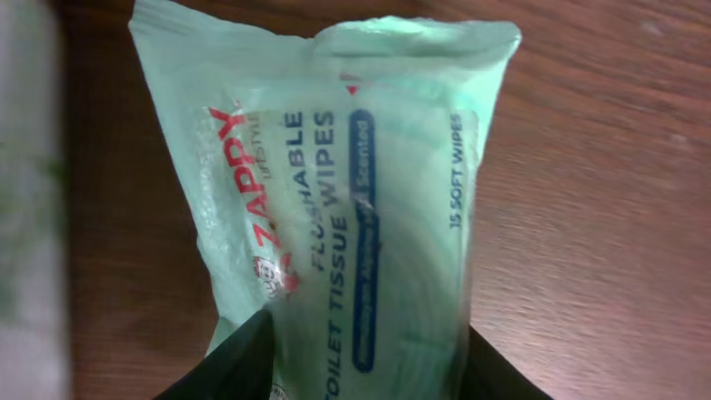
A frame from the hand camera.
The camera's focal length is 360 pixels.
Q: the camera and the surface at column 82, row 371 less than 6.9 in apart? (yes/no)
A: Yes
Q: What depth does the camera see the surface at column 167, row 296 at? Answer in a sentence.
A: The surface at column 167, row 296 has a depth from the camera of 4.1 in.
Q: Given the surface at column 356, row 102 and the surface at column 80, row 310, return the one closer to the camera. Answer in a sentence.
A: Checking the surface at column 356, row 102 against the surface at column 80, row 310, the one with less depth is the surface at column 356, row 102.
